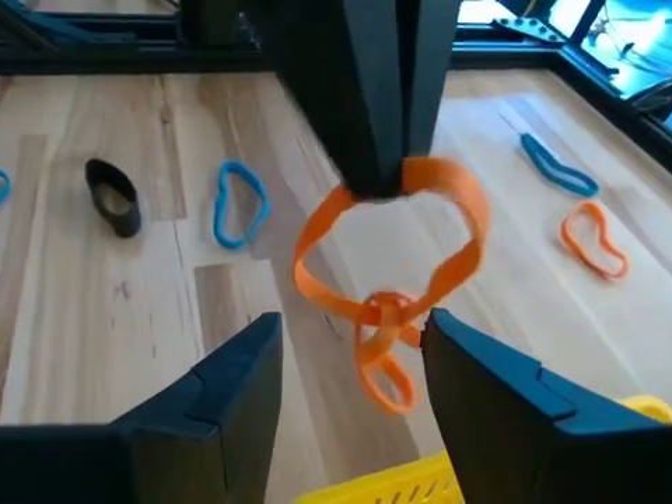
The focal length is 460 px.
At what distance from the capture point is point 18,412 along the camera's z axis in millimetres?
187

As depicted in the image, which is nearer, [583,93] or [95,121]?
[95,121]

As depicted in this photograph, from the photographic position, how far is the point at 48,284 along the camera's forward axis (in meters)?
0.229

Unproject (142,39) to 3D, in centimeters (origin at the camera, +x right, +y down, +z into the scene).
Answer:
(-16.7, -18.2, 37.9)

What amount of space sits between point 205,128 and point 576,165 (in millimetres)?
306

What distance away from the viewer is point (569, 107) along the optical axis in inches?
18.14

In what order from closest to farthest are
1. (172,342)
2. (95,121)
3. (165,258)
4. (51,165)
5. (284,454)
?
1. (284,454)
2. (172,342)
3. (165,258)
4. (51,165)
5. (95,121)

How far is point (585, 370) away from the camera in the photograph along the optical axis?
0.830 feet

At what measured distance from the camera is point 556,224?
33.2 centimetres

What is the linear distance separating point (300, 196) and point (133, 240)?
110 millimetres

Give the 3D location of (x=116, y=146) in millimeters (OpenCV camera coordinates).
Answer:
(-154, -74, 311)

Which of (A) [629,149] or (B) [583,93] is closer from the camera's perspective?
(A) [629,149]

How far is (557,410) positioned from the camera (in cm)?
6.2

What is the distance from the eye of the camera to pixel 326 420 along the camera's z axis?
0.687ft

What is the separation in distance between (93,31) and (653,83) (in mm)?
514

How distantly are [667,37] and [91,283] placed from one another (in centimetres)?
396.1

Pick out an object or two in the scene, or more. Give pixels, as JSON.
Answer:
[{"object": "hanging rubber band", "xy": [398, 259]}]

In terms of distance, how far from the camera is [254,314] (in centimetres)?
24.0
